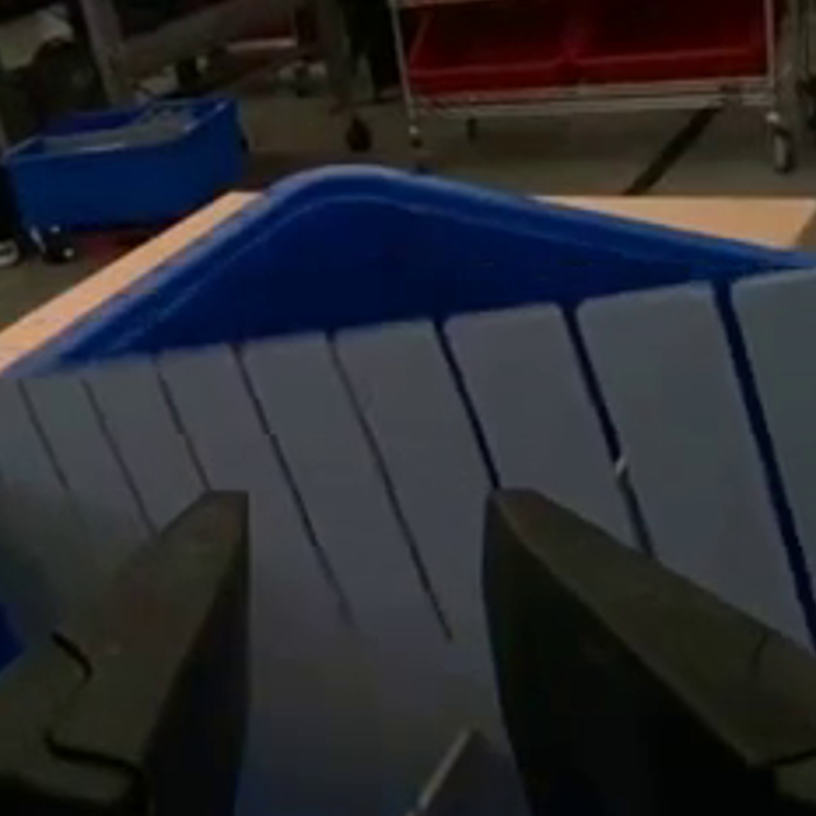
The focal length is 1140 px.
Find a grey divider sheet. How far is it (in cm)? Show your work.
Location: (656, 337)
Edges: (636, 491), (757, 457)
Span in pixels = sqrt((757 - 636)^2 + (491 - 457)^2) = 126 px
Actual span ≈ 2.9 cm
Depth = focal length * actual span / span in pixels = 1140 * 2.9 / 126 = 26.2 cm
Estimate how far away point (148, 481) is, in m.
0.36
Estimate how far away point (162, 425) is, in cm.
34.8
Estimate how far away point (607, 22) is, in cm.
345.9
